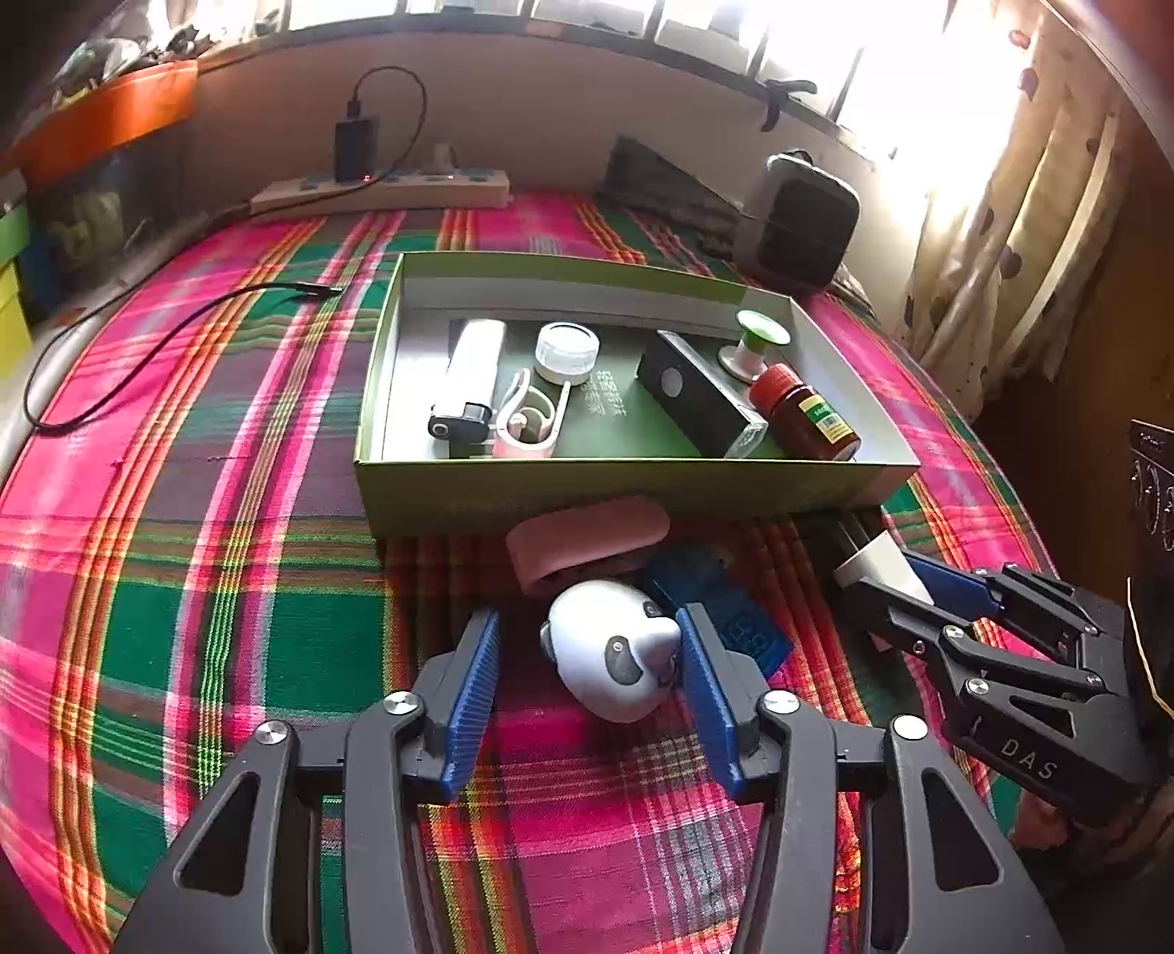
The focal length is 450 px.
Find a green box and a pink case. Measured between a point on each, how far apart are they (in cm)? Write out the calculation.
Green box: pixel (413, 492), depth ≈ 11.9 cm
Pink case: pixel (609, 538), depth ≈ 12.9 cm
Difference across the image ≈ 5.6 cm
Depth difference = 12.9 − 11.9 = 1.0 cm
Total distance = √(difference across the image² + depth difference²) = √(5.6² + 1.0²) = 5.7 cm
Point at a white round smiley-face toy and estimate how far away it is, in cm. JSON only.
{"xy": [609, 641], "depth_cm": 10.7}
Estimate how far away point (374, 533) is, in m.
0.131
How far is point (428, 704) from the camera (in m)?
0.077
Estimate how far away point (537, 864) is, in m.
0.087
